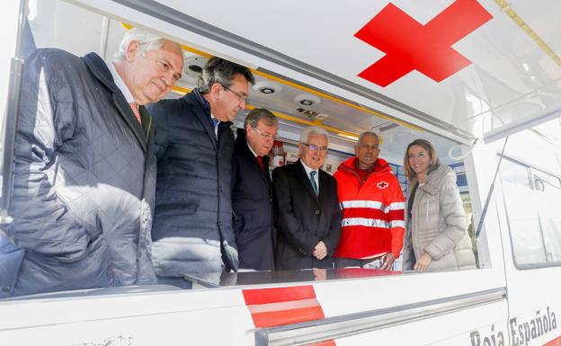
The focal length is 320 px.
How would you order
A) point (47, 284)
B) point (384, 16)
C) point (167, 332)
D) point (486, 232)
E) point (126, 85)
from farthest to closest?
point (486, 232) → point (126, 85) → point (384, 16) → point (47, 284) → point (167, 332)

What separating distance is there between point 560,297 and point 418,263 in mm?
1262

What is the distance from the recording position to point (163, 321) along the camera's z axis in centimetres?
71

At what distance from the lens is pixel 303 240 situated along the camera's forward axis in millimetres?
2074

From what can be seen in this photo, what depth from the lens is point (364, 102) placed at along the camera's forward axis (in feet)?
4.94

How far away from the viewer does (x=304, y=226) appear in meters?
2.20

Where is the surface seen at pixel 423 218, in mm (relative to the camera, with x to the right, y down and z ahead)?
(992, 317, 2188)

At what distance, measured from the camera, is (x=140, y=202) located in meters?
1.14

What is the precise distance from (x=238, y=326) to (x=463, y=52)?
4.03 ft

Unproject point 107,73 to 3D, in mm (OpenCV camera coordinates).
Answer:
(-623, -359, 1138)

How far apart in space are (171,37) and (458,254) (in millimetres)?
2057

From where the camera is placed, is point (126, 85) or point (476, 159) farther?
point (476, 159)

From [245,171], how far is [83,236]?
1149 millimetres

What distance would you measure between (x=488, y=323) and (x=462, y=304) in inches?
10.2

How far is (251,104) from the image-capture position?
8.18 ft

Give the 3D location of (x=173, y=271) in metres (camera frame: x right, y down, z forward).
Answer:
(-0.45, 0.41, 1.31)

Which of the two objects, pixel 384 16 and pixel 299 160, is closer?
pixel 384 16

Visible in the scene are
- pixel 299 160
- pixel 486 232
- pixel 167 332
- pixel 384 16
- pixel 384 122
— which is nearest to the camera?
pixel 167 332

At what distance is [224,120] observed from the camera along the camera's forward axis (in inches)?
69.8

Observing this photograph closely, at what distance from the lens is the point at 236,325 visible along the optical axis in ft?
2.67

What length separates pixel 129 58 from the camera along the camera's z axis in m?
1.26

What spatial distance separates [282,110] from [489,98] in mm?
1453
